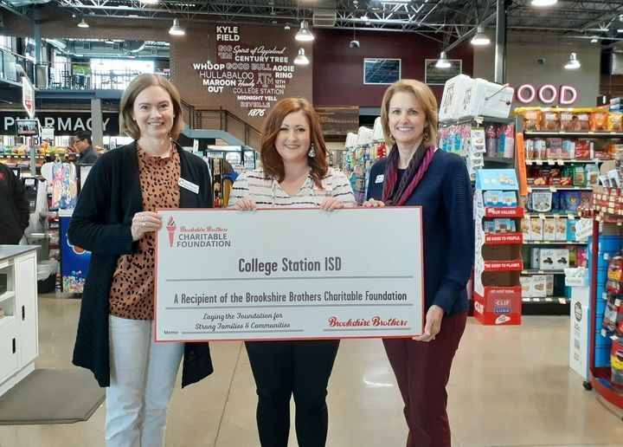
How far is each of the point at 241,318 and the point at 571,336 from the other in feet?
10.5

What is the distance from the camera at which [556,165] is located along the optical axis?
6.42 meters

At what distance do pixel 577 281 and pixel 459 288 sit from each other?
2410 millimetres

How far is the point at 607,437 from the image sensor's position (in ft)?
9.85

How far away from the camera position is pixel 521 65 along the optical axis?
57.7ft

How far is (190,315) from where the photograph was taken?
191cm

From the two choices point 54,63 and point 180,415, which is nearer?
point 180,415

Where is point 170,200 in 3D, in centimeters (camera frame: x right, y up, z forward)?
(-53, 9, 196)

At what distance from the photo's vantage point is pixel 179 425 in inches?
124

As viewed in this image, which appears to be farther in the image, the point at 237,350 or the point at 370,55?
the point at 370,55

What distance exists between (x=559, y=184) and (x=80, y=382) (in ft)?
18.1

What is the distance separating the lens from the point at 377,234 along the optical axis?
1.92m

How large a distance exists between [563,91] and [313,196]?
59.5 feet

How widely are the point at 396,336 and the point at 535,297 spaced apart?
4777 mm

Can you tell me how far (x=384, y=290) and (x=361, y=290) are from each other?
3.4 inches

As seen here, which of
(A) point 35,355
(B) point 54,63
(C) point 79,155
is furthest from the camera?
(B) point 54,63

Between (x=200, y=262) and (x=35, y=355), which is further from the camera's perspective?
(x=35, y=355)

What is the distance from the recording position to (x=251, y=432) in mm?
3041

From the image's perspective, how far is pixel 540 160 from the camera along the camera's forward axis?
604 cm

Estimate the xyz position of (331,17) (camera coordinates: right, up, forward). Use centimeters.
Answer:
(59, 599, 1515)

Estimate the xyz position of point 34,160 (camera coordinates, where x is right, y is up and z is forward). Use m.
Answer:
(-3.91, 0.88, 7.33)

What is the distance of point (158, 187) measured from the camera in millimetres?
1947

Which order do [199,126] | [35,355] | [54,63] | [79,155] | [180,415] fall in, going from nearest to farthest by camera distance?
[180,415]
[35,355]
[79,155]
[199,126]
[54,63]
